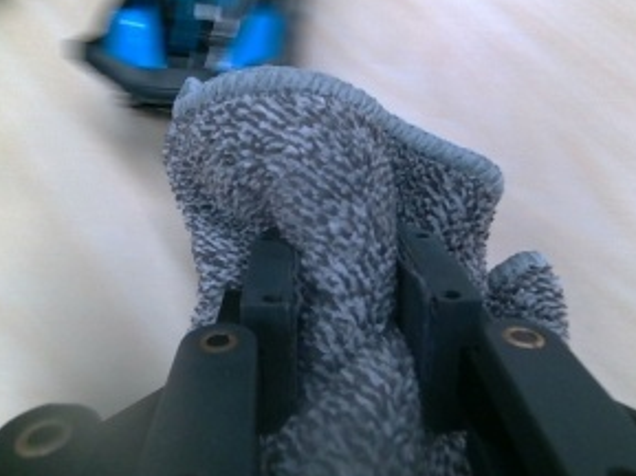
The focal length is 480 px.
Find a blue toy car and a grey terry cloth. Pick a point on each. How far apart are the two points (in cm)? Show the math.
Blue toy car: at (196, 25), depth ≈ 16.5 cm
Grey terry cloth: at (293, 159), depth ≈ 8.8 cm
Difference across the image ≈ 6.8 cm
Depth difference = 16.5 − 8.8 = 7.7 cm
Distance = √(difference across the image² + depth difference²) = √(6.8² + 7.7²) = 10.3 cm
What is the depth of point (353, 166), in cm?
8.7
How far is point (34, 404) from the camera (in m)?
0.140
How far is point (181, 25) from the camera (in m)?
0.166
